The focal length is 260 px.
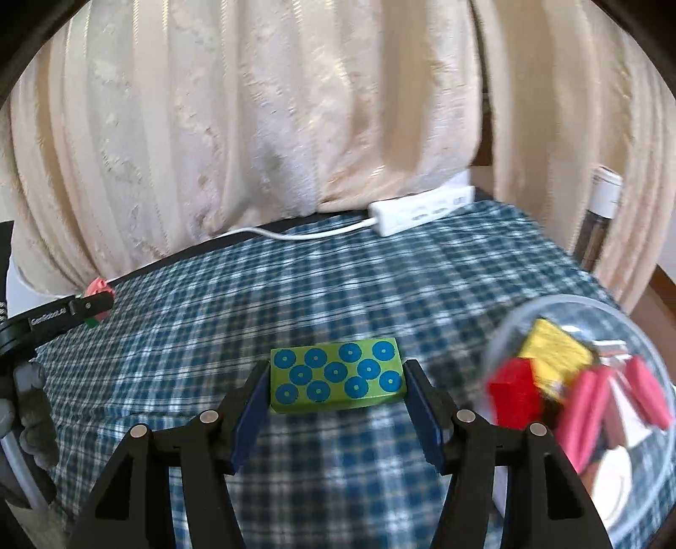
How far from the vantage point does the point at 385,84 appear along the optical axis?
301 mm

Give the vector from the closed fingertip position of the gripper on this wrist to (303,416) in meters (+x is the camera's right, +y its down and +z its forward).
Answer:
(-0.029, 0.055, 0.055)

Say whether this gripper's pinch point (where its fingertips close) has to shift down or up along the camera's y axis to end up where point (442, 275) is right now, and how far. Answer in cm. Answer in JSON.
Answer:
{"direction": "up", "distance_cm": 6.1}

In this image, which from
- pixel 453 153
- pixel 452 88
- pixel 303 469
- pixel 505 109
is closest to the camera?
pixel 303 469

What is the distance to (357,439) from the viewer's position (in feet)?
0.541

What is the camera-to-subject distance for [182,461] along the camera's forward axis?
0.162 ft

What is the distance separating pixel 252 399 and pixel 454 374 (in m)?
0.163

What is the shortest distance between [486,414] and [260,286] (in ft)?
0.925

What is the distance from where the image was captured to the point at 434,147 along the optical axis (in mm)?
271

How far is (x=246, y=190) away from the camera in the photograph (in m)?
0.365

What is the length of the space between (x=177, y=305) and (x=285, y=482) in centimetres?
28.7

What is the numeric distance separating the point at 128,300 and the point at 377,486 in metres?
0.489

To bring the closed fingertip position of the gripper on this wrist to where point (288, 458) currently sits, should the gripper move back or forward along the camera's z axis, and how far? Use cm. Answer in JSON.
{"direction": "forward", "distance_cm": 3.1}

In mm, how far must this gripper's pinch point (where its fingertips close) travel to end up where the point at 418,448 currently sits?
89

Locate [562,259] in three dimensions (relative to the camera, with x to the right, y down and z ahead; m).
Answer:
(0.308, -0.053, 0.260)

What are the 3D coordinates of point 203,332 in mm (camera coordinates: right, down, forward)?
(-159, 42, 272)

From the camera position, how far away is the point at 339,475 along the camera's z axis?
0.481ft

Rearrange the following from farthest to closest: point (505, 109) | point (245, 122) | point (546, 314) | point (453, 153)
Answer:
point (505, 109) → point (453, 153) → point (245, 122) → point (546, 314)

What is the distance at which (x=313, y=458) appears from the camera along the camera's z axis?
0.520 feet

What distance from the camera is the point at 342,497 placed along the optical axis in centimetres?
13.4

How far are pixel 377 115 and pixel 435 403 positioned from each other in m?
0.421

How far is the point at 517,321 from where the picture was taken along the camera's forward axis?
175 millimetres

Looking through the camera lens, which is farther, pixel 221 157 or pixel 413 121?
pixel 221 157

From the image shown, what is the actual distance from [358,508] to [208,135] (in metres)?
0.486

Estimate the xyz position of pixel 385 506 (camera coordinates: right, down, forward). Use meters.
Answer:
(0.029, 0.134, 0.125)

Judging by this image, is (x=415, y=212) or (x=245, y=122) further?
(x=415, y=212)

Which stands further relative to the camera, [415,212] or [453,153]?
[415,212]
